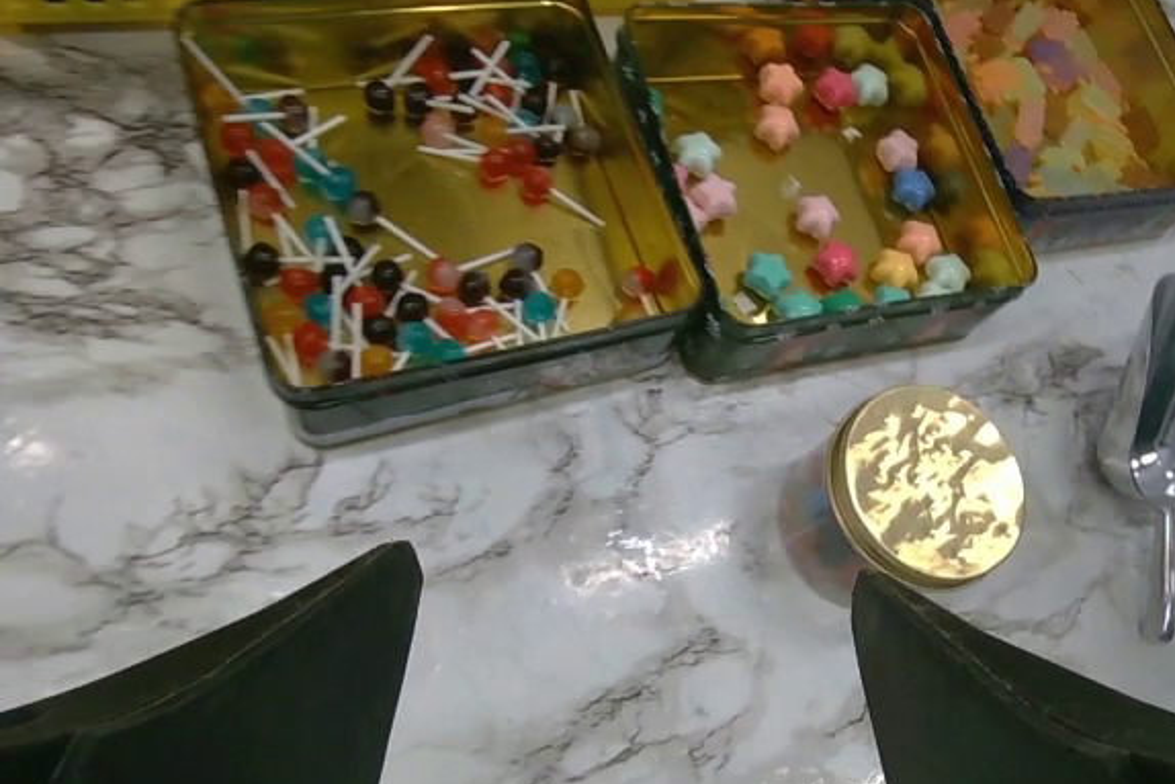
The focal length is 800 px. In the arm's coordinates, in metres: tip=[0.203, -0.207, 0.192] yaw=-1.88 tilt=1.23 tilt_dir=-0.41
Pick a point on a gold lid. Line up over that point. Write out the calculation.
Gold lid: at (926, 482)
Spot straight below the gripper: (516, 690)
Error right in the image: about 0.146 m
Error up in the image: about 0.077 m
Image right, in the arm's axes = (cos(yaw), sin(yaw)) = (cos(-1.88), sin(-1.88)) = (-0.304, -0.953)
Image up, in the arm's axes = (-sin(yaw), cos(yaw)) = (0.953, -0.304)
Move = error right * image right + error up * image up = 0.146 * (-0.304, -0.953) + 0.077 * (0.953, -0.304) = (0.029, -0.163) m
Goal = tip + move = (0.203, -0.207) + (0.029, -0.163) = (0.232, -0.370) m
Distance to move = sqrt(0.029^2 + (-0.163)^2) = 0.166 m
Lined up before moving (within 0.02 m)? 0.166 >= 0.02, so no
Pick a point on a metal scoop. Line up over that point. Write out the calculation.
Metal scoop: at (1161, 441)
Spot straight below the gripper: (516, 690)
Error right in the image: about 0.299 m
Error up in the image: about 0.122 m
Image right, in the arm's axes = (cos(yaw), sin(yaw)) = (cos(-1.88), sin(-1.88)) = (-0.304, -0.953)
Image up, in the arm's axes = (-sin(yaw), cos(yaw)) = (0.953, -0.304)
Move = error right * image right + error up * image up = 0.299 * (-0.304, -0.953) + 0.122 * (0.953, -0.304) = (0.025, -0.322) m
Goal = tip + move = (0.203, -0.207) + (0.025, -0.322) = (0.228, -0.529) m
Distance to move = sqrt(0.025^2 + (-0.322)^2) = 0.323 m
Lined up before moving (within 0.02 m)? 0.323 >= 0.02, so no
